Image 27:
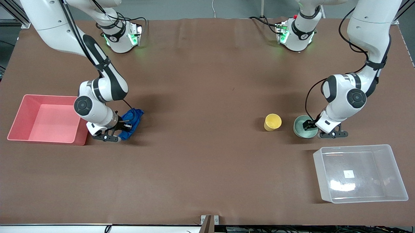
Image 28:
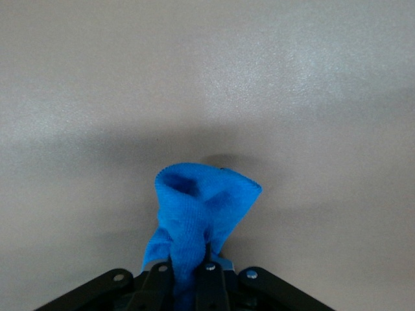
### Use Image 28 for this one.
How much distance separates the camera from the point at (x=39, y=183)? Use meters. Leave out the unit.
0.154

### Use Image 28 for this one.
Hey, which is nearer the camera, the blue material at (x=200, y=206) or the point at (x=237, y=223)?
blue material at (x=200, y=206)

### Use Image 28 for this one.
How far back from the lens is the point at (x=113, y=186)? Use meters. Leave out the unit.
0.153

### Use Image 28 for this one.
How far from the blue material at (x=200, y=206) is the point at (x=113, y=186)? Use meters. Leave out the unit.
0.060

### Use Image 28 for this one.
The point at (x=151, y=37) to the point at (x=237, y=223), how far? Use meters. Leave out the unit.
0.119

